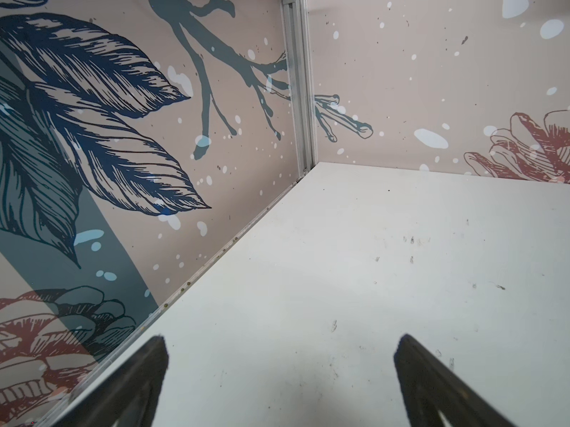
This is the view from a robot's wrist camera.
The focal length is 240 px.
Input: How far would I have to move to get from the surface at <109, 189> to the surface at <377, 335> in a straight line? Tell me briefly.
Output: About 32.8 cm apart.
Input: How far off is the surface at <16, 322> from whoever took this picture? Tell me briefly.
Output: Approximately 22.9 cm.
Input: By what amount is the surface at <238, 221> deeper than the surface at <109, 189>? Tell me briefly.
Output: Roughly 19.9 cm.
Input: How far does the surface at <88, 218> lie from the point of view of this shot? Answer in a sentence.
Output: It's about 26.5 cm away.
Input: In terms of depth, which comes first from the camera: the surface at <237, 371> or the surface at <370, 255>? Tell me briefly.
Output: The surface at <237, 371>, it seems.
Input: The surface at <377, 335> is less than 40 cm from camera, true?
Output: yep
